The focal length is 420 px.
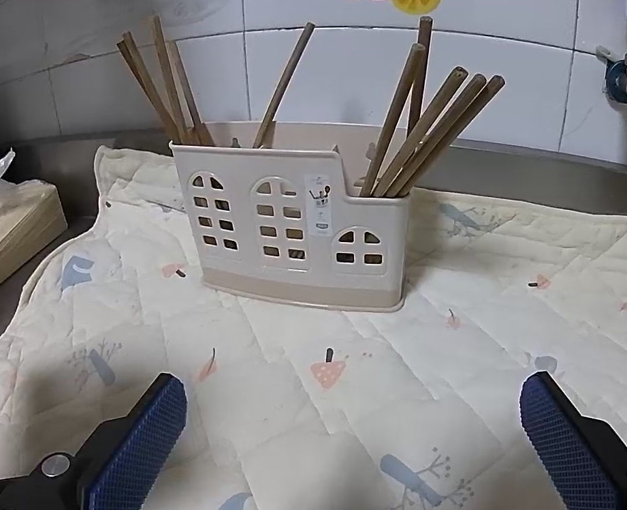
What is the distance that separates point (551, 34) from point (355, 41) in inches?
7.47

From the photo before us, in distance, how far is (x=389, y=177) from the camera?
0.279 m

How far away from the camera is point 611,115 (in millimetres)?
323

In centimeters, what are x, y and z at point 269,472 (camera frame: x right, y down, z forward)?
(-2.9, 13.3, 23.3)

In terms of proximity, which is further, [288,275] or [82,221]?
[82,221]

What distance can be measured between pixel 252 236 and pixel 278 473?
0.187 meters

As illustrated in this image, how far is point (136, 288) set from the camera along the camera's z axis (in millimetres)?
396

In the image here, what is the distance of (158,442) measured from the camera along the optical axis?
94 millimetres

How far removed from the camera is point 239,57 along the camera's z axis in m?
0.410

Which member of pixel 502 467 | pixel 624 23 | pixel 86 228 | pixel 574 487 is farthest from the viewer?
pixel 86 228

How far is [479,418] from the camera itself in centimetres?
25.2

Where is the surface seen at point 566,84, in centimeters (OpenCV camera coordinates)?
(23.9, -16.6, 32.5)

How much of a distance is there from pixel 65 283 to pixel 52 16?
0.372m

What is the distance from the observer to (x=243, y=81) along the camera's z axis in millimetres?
424

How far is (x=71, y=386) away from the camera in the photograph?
290 mm

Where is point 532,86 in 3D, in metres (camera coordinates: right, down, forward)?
(0.207, -0.163, 0.339)

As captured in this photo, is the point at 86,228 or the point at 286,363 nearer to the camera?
the point at 286,363

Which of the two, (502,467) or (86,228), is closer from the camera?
(502,467)

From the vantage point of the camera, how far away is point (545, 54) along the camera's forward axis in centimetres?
31.7

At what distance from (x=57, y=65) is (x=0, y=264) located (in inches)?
11.17

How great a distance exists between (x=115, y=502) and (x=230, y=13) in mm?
440

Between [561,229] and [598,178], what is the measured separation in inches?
2.57

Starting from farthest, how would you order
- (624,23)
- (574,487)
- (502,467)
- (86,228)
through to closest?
(86,228) > (624,23) > (502,467) > (574,487)
